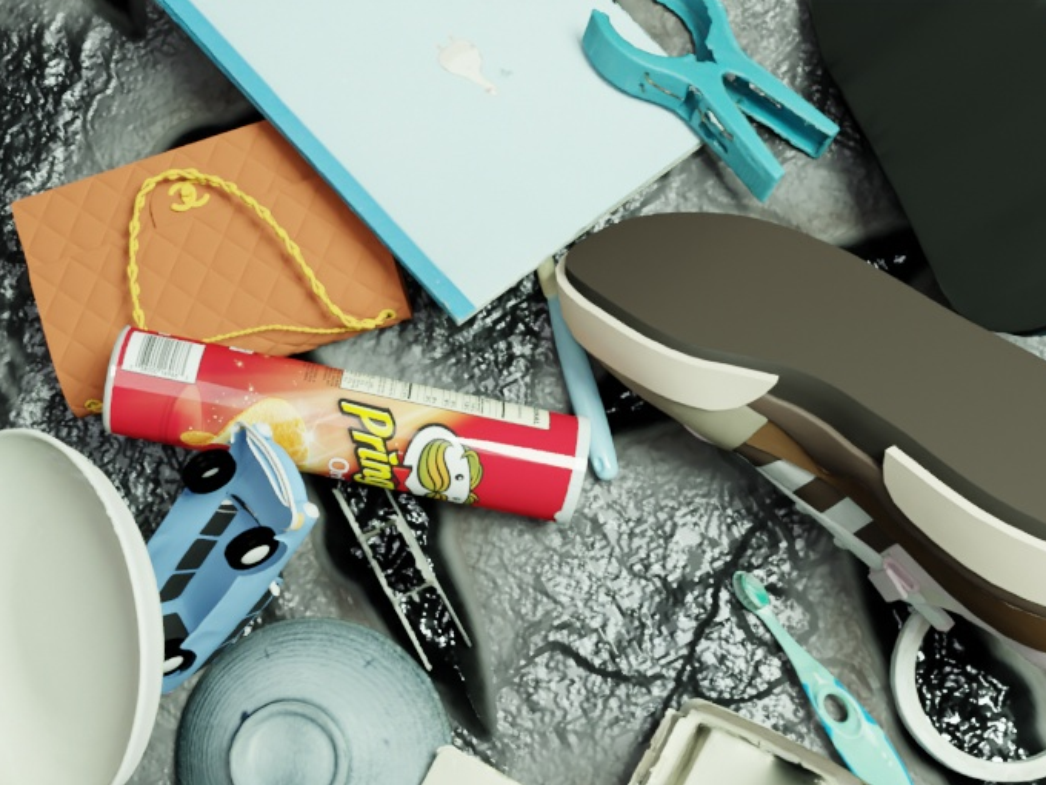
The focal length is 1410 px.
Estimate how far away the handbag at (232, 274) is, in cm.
68.5
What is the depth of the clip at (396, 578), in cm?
65.9
